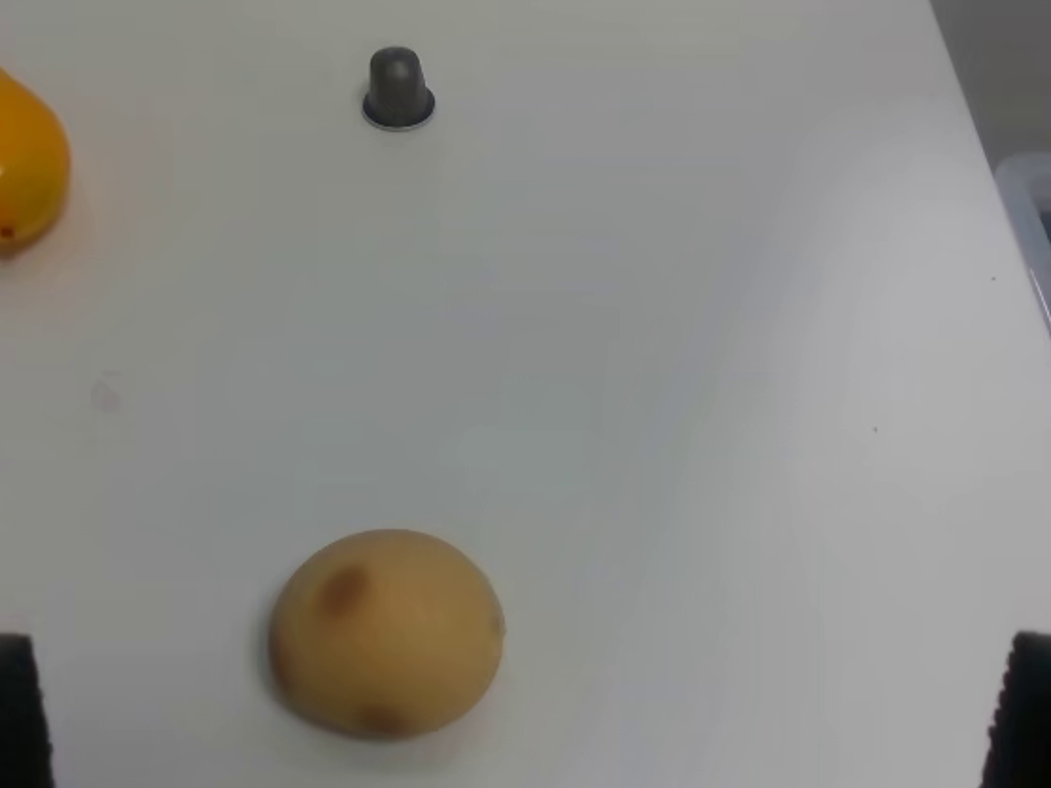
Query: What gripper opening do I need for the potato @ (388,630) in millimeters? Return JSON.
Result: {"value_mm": 75}
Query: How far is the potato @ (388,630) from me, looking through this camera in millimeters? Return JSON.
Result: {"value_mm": 348}
